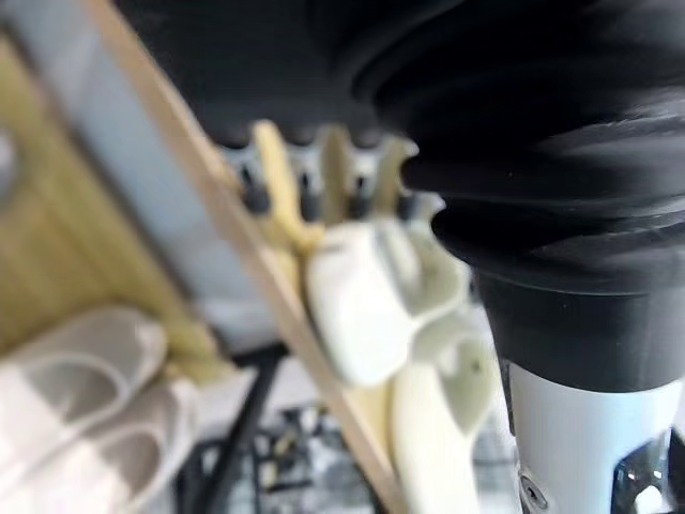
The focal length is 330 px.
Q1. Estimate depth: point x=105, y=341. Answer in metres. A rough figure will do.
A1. approximately 0.35 metres

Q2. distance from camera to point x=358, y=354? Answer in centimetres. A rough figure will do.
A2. approximately 19 centimetres

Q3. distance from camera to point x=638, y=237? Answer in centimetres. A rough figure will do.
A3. approximately 6 centimetres

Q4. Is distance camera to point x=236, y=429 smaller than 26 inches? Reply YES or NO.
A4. YES

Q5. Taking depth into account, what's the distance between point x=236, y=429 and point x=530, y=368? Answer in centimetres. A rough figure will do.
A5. approximately 31 centimetres

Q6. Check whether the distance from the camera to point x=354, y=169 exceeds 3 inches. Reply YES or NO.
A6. YES

